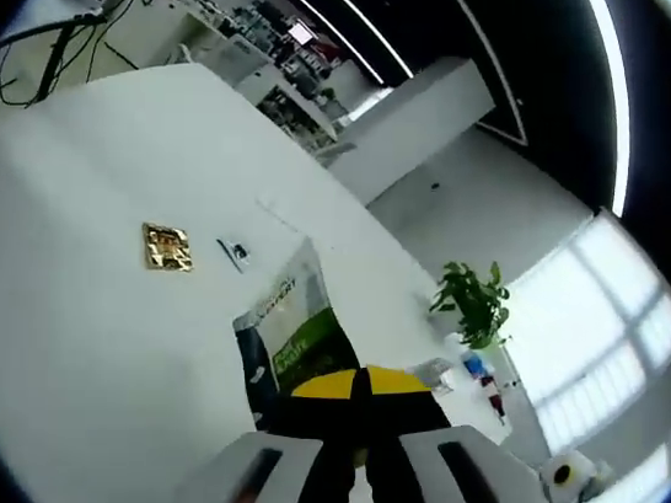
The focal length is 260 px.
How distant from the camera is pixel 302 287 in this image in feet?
0.538

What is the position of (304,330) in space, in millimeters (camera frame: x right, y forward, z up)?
(-19, 151, -47)

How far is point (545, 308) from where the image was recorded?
179.6cm

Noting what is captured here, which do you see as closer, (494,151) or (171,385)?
(171,385)

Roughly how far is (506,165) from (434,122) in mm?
1173

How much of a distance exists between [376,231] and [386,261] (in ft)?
0.718

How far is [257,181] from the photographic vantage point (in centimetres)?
55.3

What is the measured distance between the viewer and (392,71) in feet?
15.749

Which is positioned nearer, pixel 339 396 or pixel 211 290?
pixel 339 396

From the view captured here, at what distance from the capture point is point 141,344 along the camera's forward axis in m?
0.181

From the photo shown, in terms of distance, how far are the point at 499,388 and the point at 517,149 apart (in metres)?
3.157

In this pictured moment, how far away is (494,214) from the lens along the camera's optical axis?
2.603 meters

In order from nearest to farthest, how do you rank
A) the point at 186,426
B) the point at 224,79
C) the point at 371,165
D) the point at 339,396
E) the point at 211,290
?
the point at 339,396
the point at 186,426
the point at 211,290
the point at 224,79
the point at 371,165

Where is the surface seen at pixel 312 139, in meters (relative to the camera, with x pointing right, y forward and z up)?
(-0.295, 3.040, 1.395)

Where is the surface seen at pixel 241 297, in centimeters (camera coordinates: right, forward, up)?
(-12.5, 32.7, -6.0)

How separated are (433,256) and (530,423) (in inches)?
84.38

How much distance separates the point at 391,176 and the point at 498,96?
1.929 metres

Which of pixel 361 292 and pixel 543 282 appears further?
pixel 543 282

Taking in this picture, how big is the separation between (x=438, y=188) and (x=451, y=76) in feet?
5.154

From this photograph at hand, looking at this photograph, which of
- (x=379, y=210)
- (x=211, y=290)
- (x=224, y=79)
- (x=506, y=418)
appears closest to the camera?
(x=211, y=290)

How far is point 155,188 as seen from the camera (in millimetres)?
295

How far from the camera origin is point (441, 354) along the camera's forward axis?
855 millimetres

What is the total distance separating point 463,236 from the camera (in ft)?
9.026
